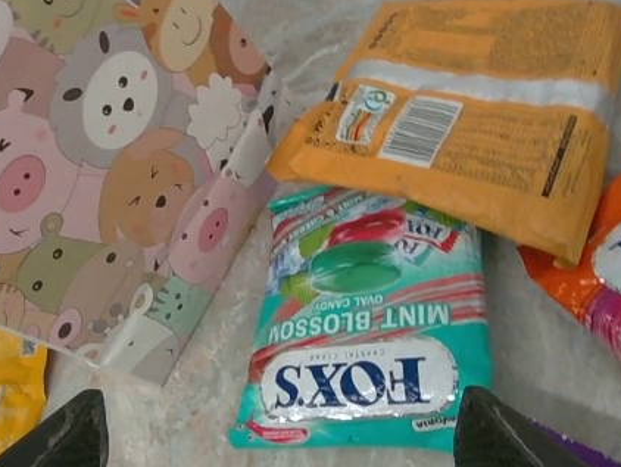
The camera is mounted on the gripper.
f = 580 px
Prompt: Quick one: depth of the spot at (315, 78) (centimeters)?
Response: ~42.5 centimeters.

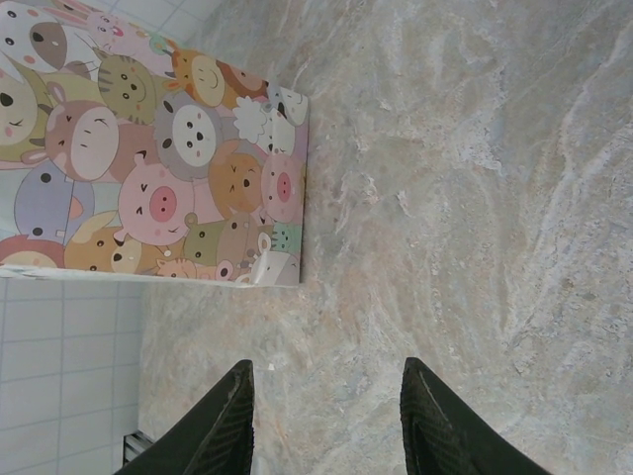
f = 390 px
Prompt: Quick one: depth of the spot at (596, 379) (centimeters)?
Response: ~22.1 centimeters.

